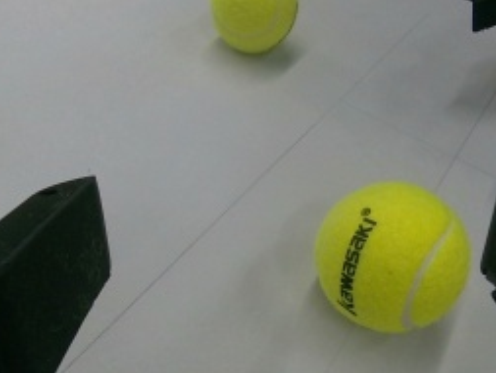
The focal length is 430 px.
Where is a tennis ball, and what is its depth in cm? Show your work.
Position in the image: (391, 244)
Edge pixels: (318, 232), (465, 281)
Size in pixels = √((465 − 318)² + (281 − 232)²) = 155 px
True size ≈ 6.3 cm
Depth = focal length × true size ÷ size in pixels = 430 × 6.3 ÷ 155 = 17.5 cm
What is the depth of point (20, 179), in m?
0.241
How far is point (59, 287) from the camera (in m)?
0.076
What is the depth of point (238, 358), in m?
0.192
